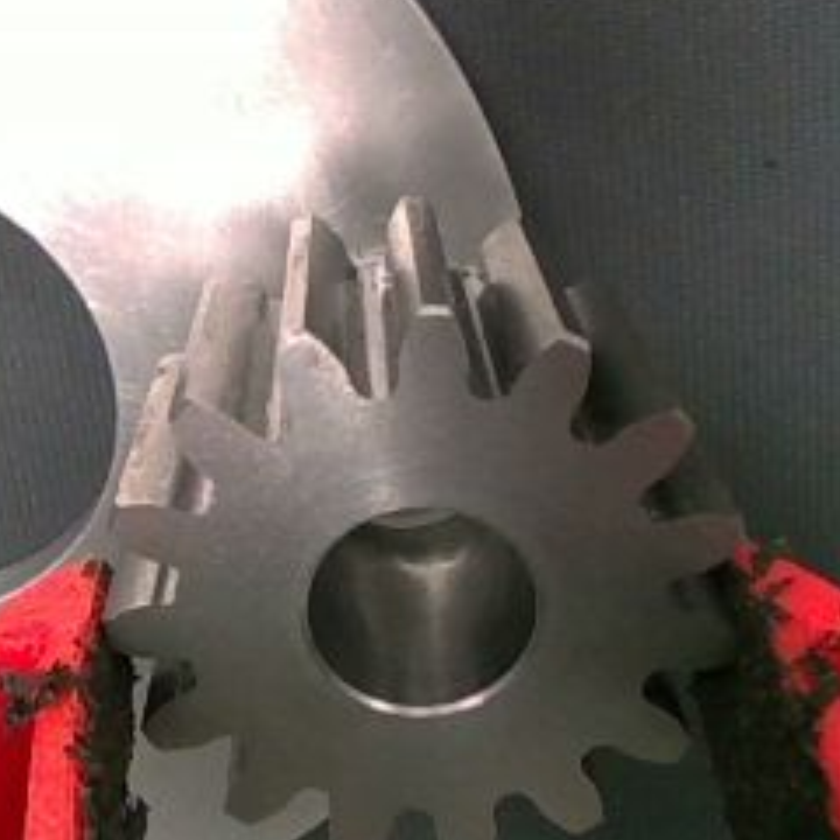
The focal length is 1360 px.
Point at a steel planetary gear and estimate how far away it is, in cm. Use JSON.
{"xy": [400, 579], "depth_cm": 9.6}
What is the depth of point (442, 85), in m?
0.126
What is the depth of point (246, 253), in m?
0.131
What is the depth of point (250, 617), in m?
0.086
